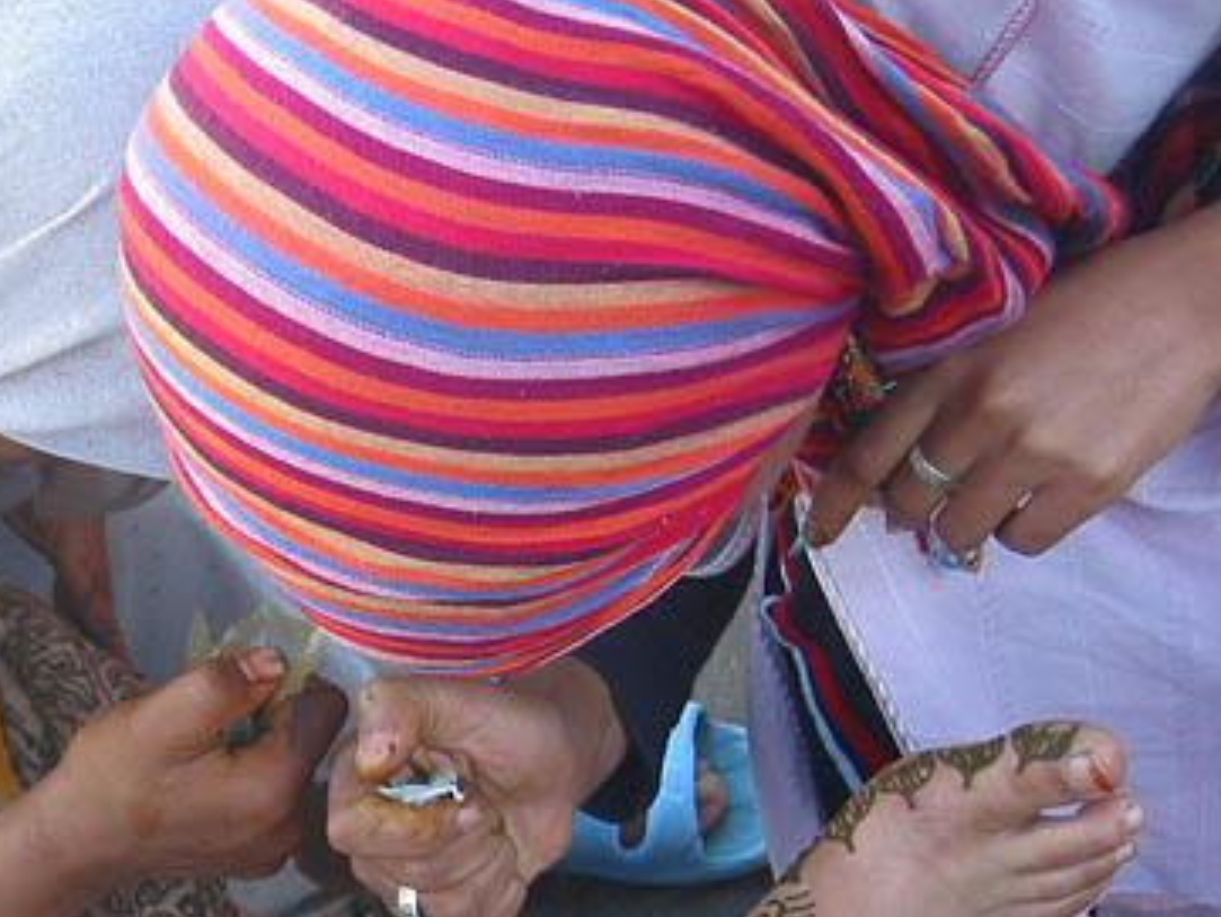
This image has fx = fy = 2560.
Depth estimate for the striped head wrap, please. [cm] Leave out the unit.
75.8
